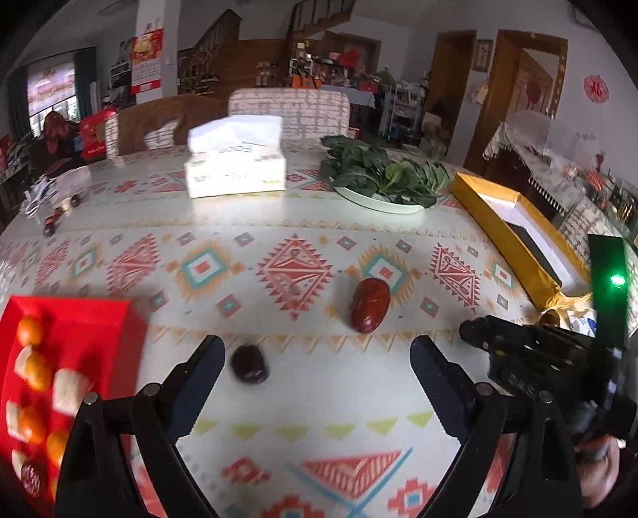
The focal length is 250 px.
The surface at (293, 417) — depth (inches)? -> 5 in
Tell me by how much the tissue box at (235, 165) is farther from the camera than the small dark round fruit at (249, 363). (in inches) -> 6 in
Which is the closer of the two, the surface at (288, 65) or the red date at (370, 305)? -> the red date at (370, 305)
